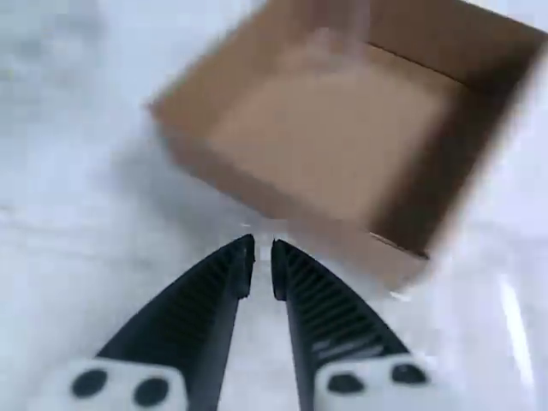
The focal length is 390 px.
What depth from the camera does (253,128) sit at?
0.270m

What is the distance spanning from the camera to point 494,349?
19.2cm

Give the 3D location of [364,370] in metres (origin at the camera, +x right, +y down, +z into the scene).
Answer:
(0.017, 0.033, 0.078)

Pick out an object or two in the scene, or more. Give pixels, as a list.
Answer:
- cardboard box (287, 206)

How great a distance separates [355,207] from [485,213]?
0.249ft

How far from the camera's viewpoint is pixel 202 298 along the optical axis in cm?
10.6

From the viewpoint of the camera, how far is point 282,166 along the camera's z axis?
25.4 centimetres

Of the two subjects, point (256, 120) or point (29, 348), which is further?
point (256, 120)

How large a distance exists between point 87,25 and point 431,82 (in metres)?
0.280

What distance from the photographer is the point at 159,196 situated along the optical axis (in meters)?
0.237

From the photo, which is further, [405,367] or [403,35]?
[403,35]

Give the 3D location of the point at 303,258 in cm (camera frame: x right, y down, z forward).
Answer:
(0.7, 1.8, 13.0)

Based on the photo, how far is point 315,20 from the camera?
1.012 ft

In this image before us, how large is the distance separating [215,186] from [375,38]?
17.9cm

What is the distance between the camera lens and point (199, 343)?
8.9 cm

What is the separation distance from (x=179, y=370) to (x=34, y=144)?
0.790 feet

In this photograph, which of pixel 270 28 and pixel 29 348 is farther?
pixel 270 28

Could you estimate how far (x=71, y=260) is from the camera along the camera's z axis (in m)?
0.217
